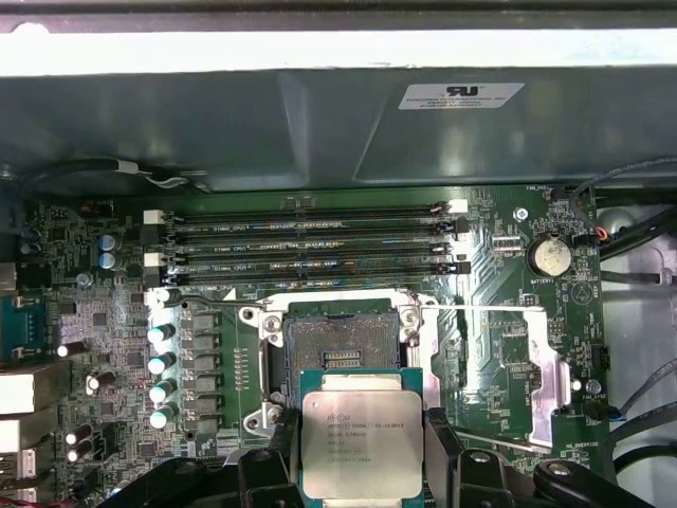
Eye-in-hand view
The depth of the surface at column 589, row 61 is 3 inches.
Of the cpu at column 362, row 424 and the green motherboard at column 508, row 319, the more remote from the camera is the green motherboard.
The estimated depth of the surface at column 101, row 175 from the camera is 7 inches.
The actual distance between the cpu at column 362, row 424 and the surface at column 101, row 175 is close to 6 inches.
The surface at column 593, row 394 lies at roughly 9 inches from the camera.
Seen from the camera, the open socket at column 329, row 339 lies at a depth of 8 inches.
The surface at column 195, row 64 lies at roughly 3 inches from the camera.
